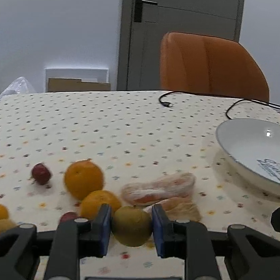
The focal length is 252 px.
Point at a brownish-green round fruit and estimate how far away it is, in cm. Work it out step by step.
Location: (131, 225)
Endpoints: (131, 206), (131, 246)
Apparent size = 246 - 206 = 40 px
Real size: about 2.2 cm
Depth = focal length * real size / apparent size = 252 * 2.2 / 40 = 13.9 cm
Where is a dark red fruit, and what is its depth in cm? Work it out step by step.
Location: (42, 174)
Endpoints: (33, 166), (48, 181)
Apparent size = sqrt((48 - 33)^2 + (181 - 166)^2) = 21 px
Real size: about 2.3 cm
Depth = focal length * real size / apparent size = 252 * 2.3 / 21 = 27.6 cm
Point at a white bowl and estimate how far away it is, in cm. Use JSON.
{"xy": [279, 158], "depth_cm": 35.7}
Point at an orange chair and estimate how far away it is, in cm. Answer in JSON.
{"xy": [213, 67], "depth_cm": 78.4}
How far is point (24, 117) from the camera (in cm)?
43.5
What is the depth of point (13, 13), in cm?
141.5
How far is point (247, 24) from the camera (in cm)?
149.4
